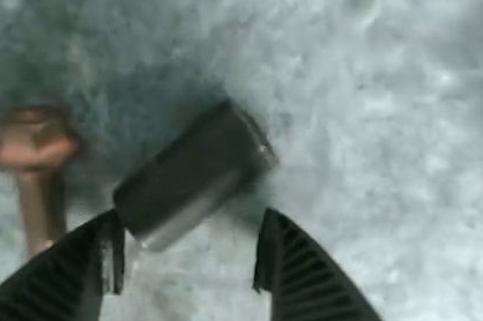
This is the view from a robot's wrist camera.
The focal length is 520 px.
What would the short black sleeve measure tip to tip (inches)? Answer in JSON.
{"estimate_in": 1.4}
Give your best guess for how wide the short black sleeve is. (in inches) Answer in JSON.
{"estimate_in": 0.7}
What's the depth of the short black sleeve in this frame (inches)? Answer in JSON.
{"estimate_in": 4.4}
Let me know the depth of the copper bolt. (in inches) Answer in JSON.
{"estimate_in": 4.7}
